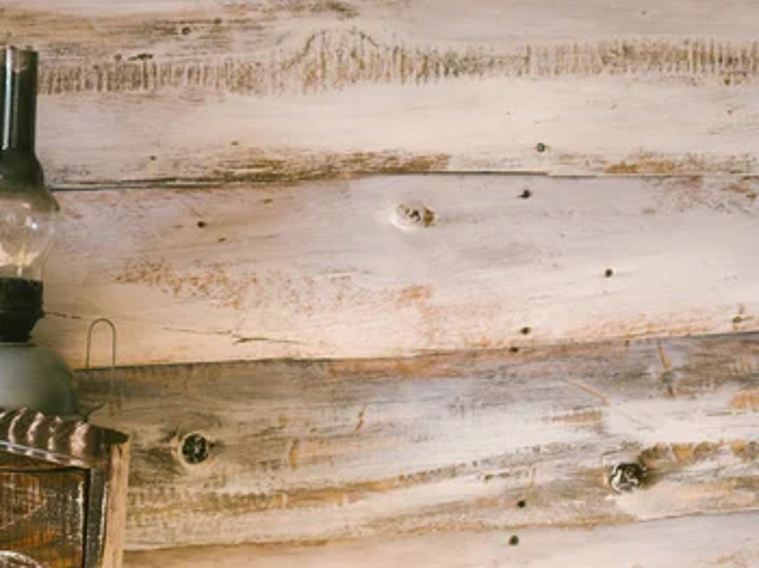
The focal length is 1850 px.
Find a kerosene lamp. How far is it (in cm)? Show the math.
Position in the image: (11, 261)
Edges: (7, 404), (16, 48)
Apparent span = √((16 − 7)² + (404 − 48)²) = 356 px
Real span ≈ 30.2 cm
Depth = focal length × real span / apparent span = 1850 × 30.2 / 356 = 156.9 cm
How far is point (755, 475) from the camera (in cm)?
180.6
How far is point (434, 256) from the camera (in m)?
1.752
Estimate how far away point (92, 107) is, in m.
1.720
